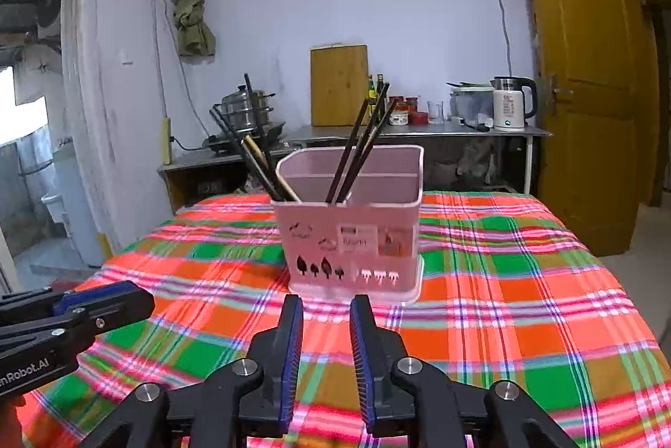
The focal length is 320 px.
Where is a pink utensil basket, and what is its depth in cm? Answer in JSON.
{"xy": [358, 245], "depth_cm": 30.3}
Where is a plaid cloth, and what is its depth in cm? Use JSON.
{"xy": [517, 302], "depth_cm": 27.7}
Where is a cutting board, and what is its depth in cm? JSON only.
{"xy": [341, 66], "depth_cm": 154.7}
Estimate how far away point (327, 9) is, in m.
1.459
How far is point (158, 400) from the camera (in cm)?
6.1
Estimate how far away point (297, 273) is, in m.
0.348
